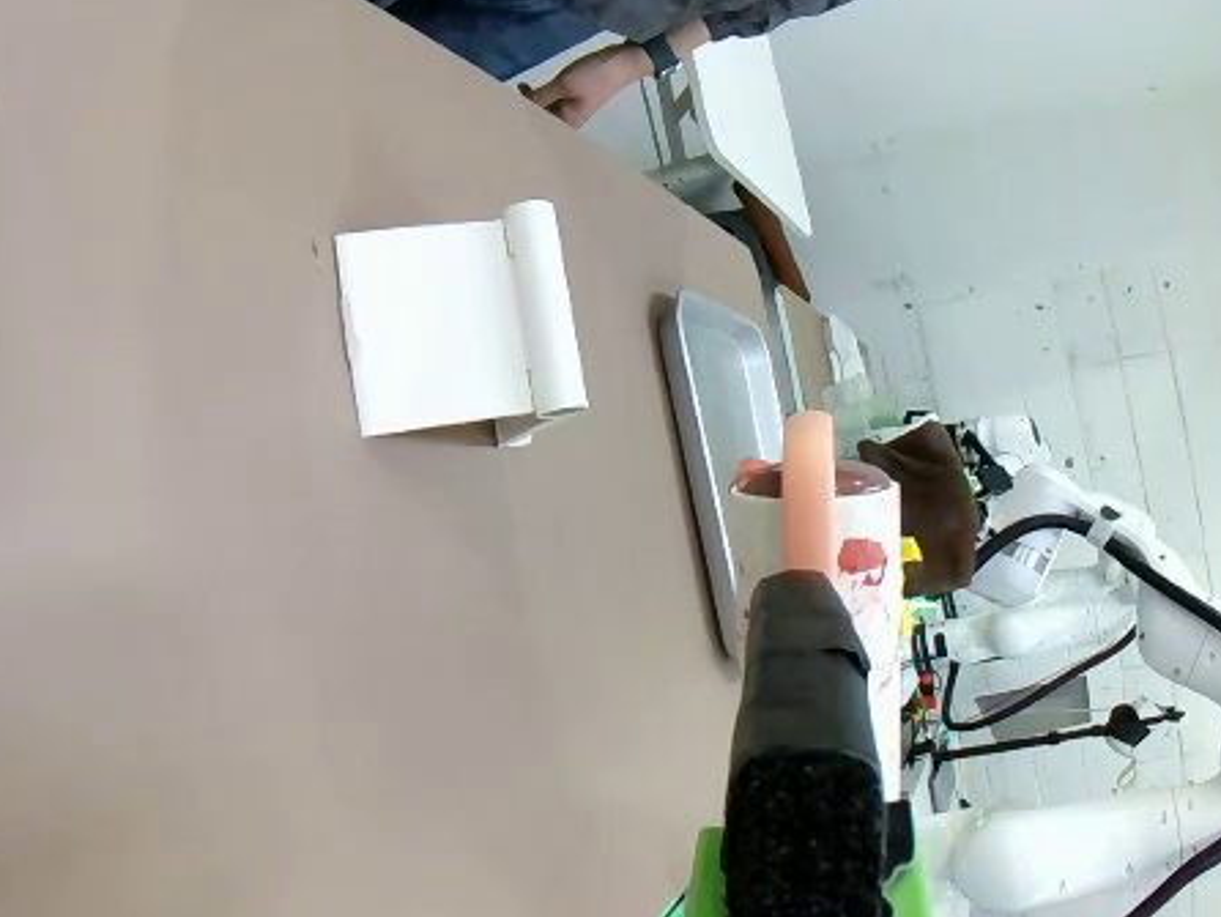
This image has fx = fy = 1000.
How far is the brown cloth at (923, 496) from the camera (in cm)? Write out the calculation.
True size ≈ 15.2 cm
Opposite edges: (903, 435), (953, 586)
Size in pixels = √((953 − 903)² + (586 − 435)²) = 159 px
Distance from the camera = focal length × true size ÷ size in pixels = 1000 × 15.2 ÷ 159 = 95.6 cm
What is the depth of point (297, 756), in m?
0.370
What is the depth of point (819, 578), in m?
0.189
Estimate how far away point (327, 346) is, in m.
0.431
